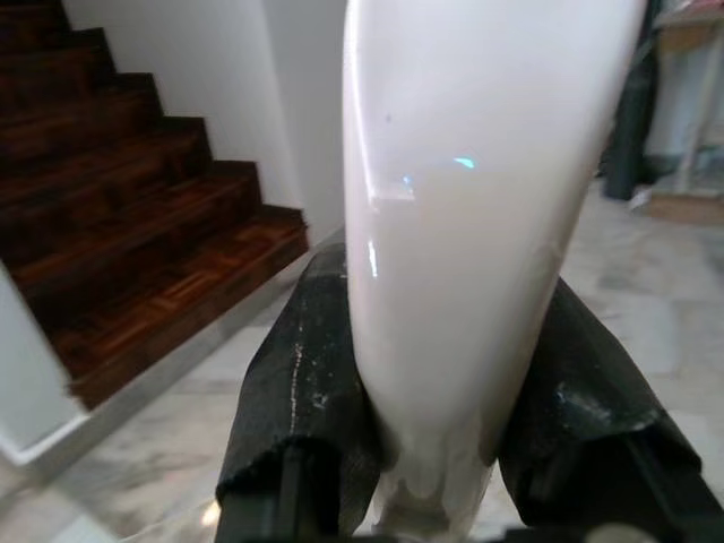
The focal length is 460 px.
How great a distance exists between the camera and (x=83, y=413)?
40.36 inches

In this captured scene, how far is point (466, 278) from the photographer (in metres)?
0.075

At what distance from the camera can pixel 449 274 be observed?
0.246 ft

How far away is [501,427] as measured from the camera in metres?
0.068

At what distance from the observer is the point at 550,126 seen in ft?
0.220

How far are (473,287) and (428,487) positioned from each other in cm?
3.1

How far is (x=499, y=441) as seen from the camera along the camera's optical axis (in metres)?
0.069

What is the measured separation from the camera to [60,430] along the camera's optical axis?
3.263 feet

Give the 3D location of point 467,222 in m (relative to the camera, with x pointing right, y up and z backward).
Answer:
(0.017, 0.007, -0.072)

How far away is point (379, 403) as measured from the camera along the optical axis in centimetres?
6.3

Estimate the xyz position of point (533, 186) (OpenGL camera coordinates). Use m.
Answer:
(0.026, 0.012, -0.070)

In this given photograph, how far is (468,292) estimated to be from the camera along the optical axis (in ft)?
0.249

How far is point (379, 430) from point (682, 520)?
0.064 meters

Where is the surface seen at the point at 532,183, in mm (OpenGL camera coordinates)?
(26, 13, -70)

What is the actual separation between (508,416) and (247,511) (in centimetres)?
4.7
